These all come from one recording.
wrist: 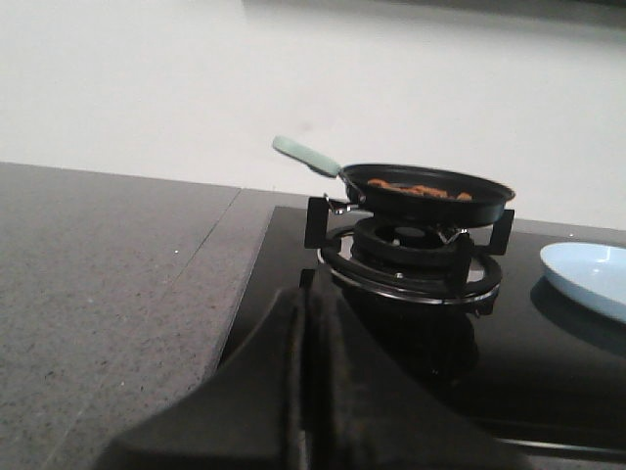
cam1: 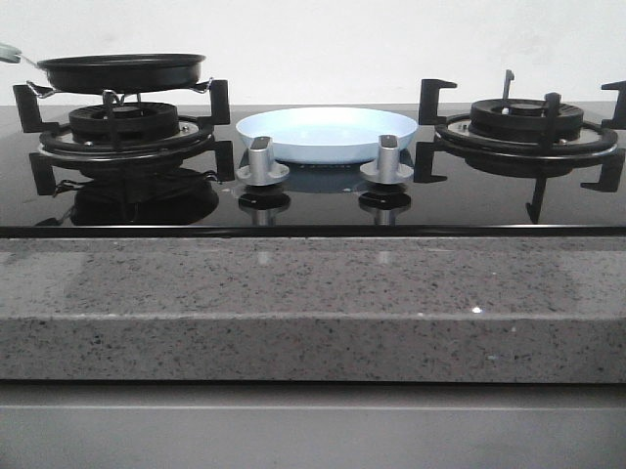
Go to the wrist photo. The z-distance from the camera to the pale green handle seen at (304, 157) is 0.392 metres.
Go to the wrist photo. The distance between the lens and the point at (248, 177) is 0.741 metres.
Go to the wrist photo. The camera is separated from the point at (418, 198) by 0.389 metres.
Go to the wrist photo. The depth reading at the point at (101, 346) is 0.302 metres.
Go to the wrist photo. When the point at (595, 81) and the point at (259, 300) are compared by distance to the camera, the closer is the point at (259, 300).
